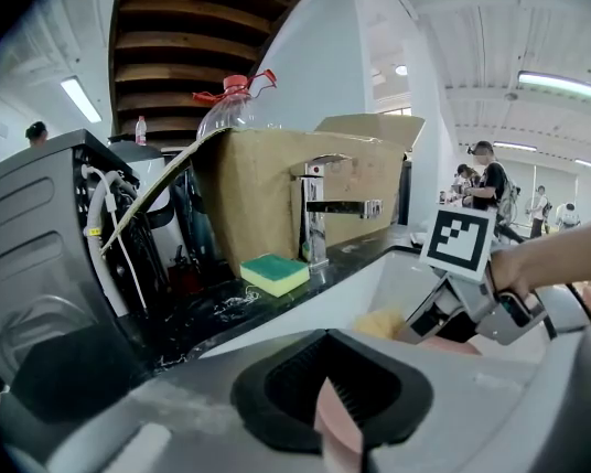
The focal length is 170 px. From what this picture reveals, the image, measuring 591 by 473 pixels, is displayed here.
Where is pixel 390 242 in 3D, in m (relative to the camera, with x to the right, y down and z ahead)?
(0.246, 0.013, 0.388)

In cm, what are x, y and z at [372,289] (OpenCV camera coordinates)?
(15.9, 11.2, 31.5)

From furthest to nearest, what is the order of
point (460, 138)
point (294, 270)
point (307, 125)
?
point (460, 138) > point (307, 125) > point (294, 270)

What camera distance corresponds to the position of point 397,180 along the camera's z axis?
47.9 centimetres

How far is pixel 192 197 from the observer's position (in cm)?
113.8

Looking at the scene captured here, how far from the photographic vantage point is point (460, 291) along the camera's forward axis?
0.105 m

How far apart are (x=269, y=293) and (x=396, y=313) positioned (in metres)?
0.184

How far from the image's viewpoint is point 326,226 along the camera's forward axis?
357 mm

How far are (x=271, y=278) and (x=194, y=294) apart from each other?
0.392 ft

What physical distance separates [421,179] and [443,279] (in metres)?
1.461

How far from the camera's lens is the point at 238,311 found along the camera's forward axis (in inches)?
7.13

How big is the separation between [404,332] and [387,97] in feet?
17.839

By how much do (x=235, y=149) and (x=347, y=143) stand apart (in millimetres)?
220

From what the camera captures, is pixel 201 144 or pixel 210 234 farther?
pixel 210 234

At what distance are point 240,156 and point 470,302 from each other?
33.4 cm

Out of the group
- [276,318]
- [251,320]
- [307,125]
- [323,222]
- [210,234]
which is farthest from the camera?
[210,234]

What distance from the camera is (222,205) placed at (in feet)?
1.024

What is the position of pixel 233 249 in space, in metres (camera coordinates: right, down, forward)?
(-0.135, 0.028, 0.356)

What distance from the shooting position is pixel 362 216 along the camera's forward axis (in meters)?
0.187

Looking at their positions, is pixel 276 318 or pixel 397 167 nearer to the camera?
pixel 276 318

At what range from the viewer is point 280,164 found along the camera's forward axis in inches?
10.21

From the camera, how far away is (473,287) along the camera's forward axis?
97mm

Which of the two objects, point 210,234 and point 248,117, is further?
point 210,234
